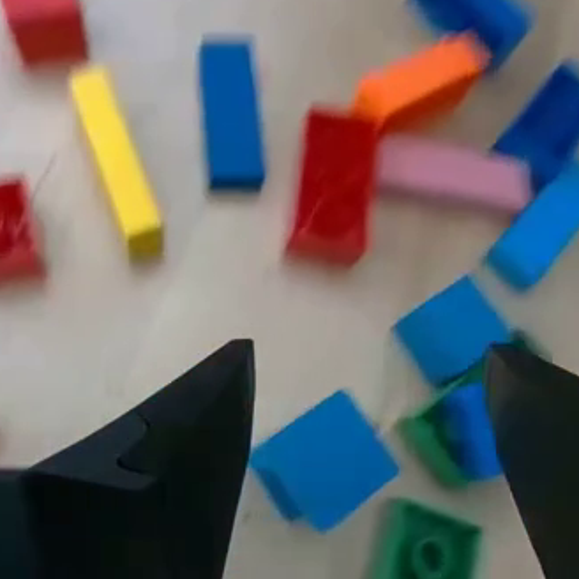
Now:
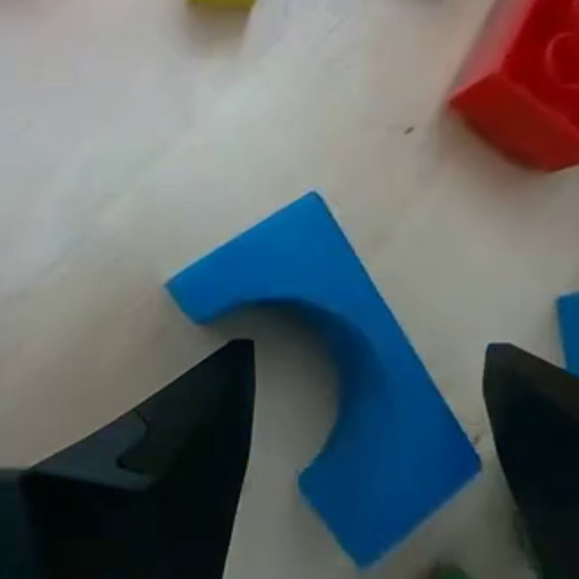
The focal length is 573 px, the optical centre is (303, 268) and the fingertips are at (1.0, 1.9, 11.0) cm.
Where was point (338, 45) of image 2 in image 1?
[215, 245]
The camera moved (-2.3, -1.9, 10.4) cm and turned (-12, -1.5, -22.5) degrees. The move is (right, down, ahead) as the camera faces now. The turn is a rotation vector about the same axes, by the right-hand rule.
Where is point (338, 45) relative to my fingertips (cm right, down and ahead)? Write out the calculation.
In image 1: (215, 245)
Lens distortion: small
With the camera's turn undone = (215, 245) rotated by (12, 1.5, 22.5) degrees = (267, 95)
Shift in x = 267 − 338 = -71 px
Pixels from centre = 267 − 303 = -36 px
Depth = (focal length × move right − pixels from centre × move ahead) / shift = (573 × (-2.3) − (-36) × 10.4) / (-71) = (-1317.9 − (-374.4)) / (-71) = -943.5 / (-71) = 13.3 cm
Right of the camera = (x − centre x) × depth / focal length = (338 − 303) × 13.3 / 573 = 0.8 cm
Down from the camera = (y − centre y) × depth / focal length = (45 − 268) × 13.3 / 573 = -5.2 cm
Offset = (right, down, depth) − fingertips = (0.8, -5.2, 13.3) − (1.0, 1.9, 11.0) = (-0.2, -7.1, 2.3) cm
Between the fingers? no
